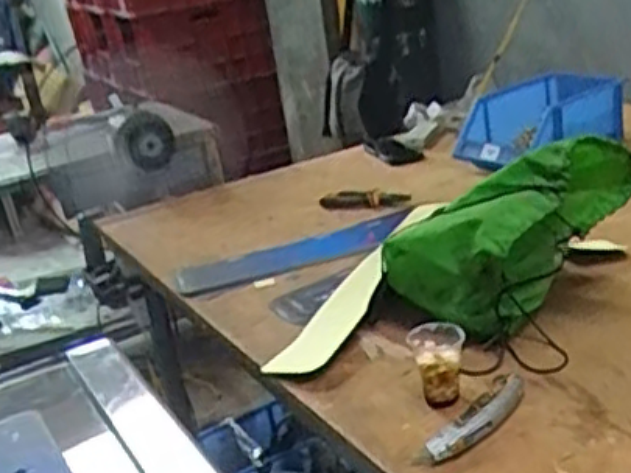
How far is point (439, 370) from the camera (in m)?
0.988
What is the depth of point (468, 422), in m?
0.947
